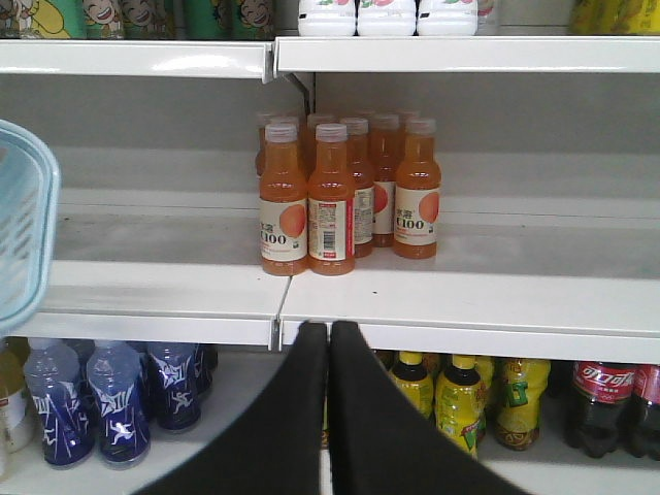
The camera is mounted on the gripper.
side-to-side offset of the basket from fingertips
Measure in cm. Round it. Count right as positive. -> -23
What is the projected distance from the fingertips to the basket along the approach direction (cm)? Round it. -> 30
